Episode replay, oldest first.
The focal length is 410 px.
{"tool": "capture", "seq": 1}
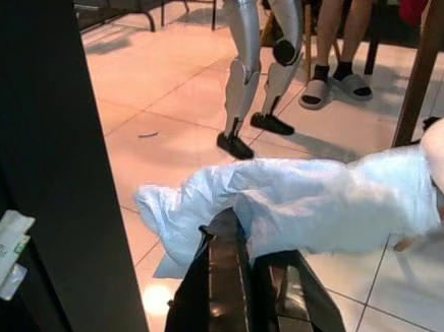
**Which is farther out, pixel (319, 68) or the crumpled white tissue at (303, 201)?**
pixel (319, 68)

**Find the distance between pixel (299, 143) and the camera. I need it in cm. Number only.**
143

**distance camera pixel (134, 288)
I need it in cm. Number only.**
70

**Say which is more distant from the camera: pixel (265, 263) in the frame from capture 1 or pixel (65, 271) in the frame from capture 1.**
pixel (65, 271) in the frame from capture 1

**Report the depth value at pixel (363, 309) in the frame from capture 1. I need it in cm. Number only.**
91

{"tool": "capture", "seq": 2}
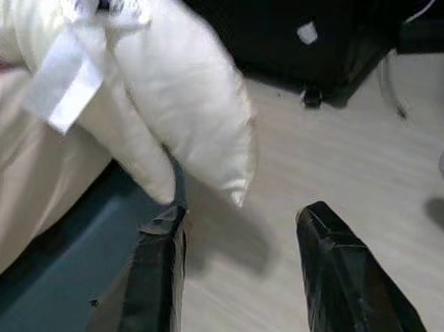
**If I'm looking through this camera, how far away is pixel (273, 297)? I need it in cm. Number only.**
66

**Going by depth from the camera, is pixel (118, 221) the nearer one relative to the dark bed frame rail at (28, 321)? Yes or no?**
No.

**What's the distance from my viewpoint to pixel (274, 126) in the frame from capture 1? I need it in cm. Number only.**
148

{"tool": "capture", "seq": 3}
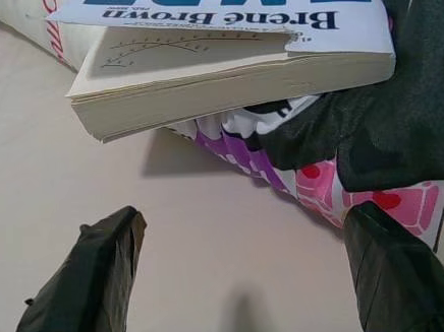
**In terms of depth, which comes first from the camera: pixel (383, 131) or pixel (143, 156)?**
pixel (383, 131)

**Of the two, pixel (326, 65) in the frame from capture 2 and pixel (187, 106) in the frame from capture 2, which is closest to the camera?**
pixel (187, 106) in the frame from capture 2

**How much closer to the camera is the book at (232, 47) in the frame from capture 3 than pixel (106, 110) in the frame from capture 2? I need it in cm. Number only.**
20

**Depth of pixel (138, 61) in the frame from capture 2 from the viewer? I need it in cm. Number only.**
38

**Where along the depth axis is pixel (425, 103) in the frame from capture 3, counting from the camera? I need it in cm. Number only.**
13

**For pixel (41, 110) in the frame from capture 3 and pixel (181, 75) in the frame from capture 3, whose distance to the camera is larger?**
pixel (41, 110) in the frame from capture 3

